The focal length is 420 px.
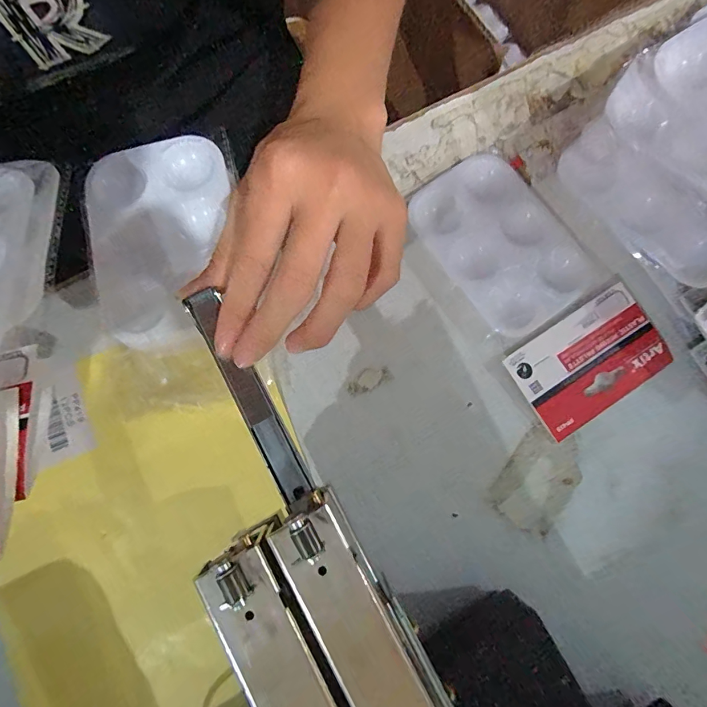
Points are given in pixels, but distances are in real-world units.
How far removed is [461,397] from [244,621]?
184mm

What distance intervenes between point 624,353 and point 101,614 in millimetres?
365

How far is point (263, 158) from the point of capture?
6.42 inches

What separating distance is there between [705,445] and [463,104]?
29.5cm

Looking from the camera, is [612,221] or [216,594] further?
[612,221]

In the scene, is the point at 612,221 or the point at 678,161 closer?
the point at 678,161

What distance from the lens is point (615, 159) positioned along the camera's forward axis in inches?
10.38

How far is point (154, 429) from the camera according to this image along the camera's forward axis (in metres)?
0.270

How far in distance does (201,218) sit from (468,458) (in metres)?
0.225

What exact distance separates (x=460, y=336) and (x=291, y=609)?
0.637ft

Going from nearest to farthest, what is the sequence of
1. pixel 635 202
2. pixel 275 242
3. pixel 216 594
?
pixel 216 594 < pixel 275 242 < pixel 635 202

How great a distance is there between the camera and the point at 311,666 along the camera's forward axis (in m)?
0.148

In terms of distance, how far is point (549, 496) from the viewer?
0.881 feet

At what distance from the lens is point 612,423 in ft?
0.902

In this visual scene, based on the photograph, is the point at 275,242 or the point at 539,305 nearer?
the point at 275,242

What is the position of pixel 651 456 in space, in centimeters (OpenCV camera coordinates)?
(19.3, 6.7, 27.3)

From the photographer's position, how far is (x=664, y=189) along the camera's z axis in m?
0.258

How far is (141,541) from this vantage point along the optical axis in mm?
257

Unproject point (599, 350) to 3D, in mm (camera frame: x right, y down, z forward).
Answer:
(164, -2, 280)

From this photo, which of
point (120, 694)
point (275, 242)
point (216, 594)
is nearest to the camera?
point (216, 594)

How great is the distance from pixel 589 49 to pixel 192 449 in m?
0.430

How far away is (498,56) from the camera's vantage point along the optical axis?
1.118 feet

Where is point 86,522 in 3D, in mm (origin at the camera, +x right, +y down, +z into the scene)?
(-165, 104, 257)
